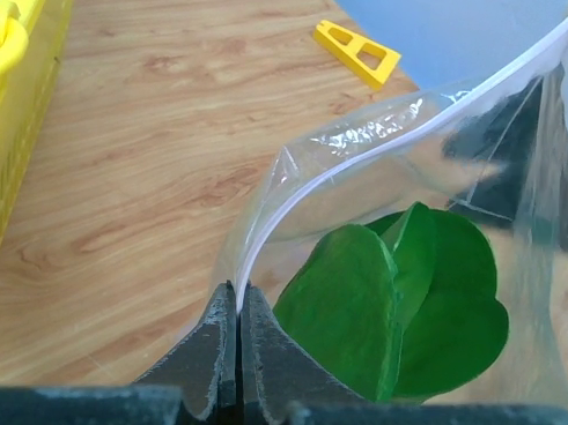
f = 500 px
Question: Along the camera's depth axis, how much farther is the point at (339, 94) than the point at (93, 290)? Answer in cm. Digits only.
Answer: 28.6

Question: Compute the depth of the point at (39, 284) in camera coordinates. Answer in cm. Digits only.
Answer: 37.4

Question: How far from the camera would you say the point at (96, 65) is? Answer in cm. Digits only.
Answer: 54.1

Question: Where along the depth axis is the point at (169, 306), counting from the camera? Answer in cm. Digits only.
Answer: 40.6

